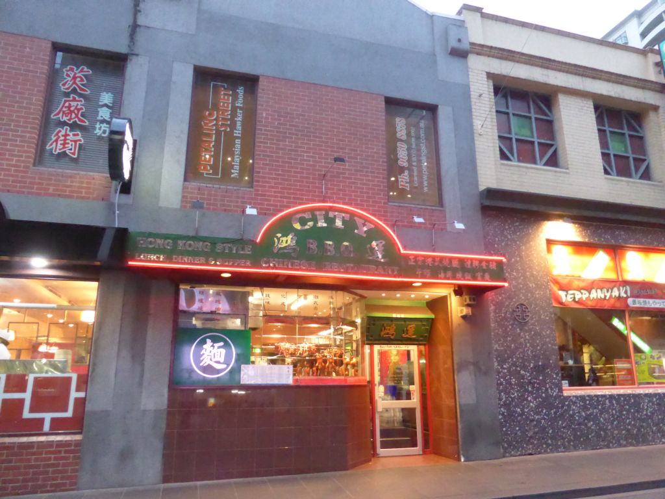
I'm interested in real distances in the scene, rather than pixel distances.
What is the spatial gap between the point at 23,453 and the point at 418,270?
643 cm

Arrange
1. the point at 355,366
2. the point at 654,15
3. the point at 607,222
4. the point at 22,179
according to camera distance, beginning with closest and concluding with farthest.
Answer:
1. the point at 22,179
2. the point at 355,366
3. the point at 607,222
4. the point at 654,15

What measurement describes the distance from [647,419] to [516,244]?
15.1ft

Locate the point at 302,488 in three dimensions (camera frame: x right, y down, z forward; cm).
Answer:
(-43, 349, 712)

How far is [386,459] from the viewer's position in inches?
365

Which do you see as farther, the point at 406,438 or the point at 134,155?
the point at 406,438

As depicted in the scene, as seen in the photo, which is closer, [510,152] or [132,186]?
[132,186]

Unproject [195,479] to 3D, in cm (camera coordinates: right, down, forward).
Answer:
(-209, 350, 741)

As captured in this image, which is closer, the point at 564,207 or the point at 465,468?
the point at 465,468

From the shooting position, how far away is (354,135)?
9617 millimetres

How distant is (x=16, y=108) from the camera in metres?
7.91

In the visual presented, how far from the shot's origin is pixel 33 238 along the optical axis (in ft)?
22.2

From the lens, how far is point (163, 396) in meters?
7.56

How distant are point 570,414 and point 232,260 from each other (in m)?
7.38

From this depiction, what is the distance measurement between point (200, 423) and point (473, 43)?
965 cm

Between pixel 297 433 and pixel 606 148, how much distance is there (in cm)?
1003

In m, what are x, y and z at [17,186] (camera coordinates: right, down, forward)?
(-4.95, -0.99, 7.64)

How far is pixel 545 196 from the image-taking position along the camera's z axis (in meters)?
10.2

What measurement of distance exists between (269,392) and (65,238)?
3.90m

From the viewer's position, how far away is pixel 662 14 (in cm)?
5422

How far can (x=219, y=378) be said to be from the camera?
7957 millimetres

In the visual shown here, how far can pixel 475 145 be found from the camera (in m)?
10.5

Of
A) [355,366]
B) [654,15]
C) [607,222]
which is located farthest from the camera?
[654,15]
